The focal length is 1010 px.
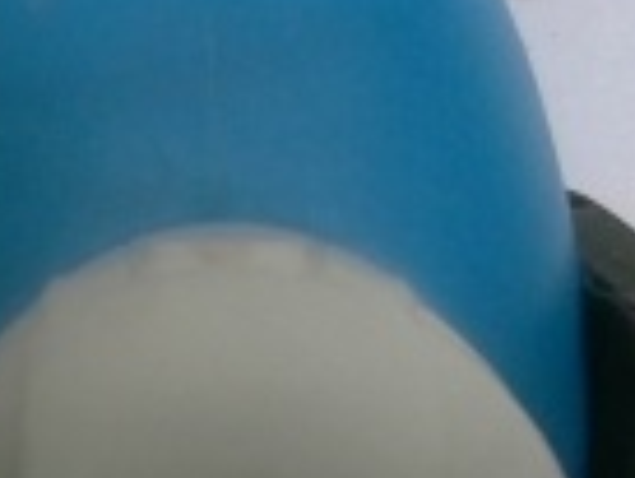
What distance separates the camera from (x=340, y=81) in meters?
0.07

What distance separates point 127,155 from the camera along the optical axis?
7.0 centimetres

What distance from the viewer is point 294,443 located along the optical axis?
0.06m

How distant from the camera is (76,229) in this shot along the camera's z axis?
0.07 metres

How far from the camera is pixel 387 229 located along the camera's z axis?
7.3 centimetres

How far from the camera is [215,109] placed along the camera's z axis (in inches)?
2.80

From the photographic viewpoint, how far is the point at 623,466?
8.3cm

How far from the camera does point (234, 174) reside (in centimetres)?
7.0

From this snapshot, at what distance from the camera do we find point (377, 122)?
74mm
